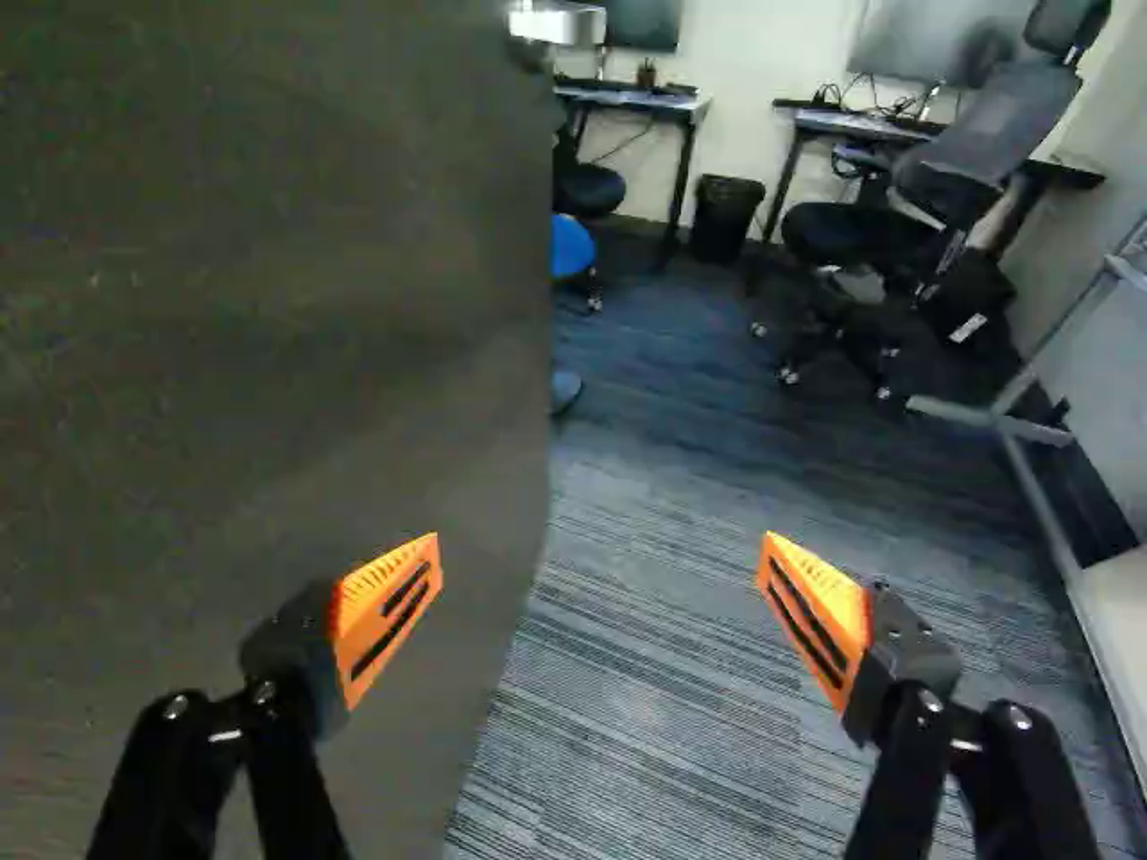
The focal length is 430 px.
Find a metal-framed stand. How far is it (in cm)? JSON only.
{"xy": [1022, 432], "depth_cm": 146.6}
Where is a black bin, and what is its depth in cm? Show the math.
Pixel: (724, 215)
Edges: (693, 215), (750, 224)
Span in pixels = √((750 − 693)² + (224 − 215)²) = 58 px
Physical span ≈ 32.6 cm
Distance = focal length × physical span / span in pixels = 430 × 32.6 / 58 = 241.7 cm
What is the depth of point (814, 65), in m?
2.018
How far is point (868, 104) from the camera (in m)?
2.042
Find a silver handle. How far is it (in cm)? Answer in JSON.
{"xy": [558, 24], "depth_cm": 34.8}
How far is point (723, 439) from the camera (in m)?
1.461
